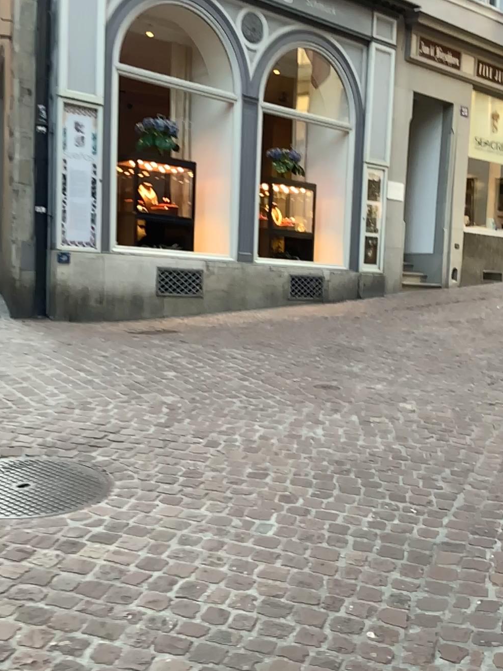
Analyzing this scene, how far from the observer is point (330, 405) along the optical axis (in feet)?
16.3

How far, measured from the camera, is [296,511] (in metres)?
3.30

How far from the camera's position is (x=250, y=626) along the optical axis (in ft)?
7.91

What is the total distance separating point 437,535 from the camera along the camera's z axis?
3.16m

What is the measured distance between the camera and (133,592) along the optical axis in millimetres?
2565

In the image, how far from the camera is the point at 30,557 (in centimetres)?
275

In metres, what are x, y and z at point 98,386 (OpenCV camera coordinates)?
(-0.93, 0.31, 4.98)

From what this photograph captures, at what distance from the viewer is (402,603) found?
8.55 ft

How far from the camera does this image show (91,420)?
4320 mm

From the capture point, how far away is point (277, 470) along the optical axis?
12.4 feet

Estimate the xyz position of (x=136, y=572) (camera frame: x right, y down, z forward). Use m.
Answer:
(-0.38, 0.78, 2.69)

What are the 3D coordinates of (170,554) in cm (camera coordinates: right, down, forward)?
(-28, 76, 285)
